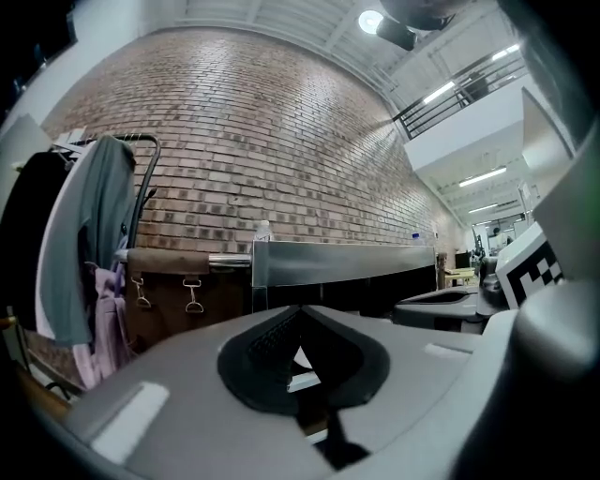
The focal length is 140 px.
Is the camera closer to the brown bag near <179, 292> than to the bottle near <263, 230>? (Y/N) Y
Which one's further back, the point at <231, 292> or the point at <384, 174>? The point at <384, 174> lies farther out.
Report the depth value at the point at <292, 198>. The point at <292, 198> sits about 82.3 cm away.
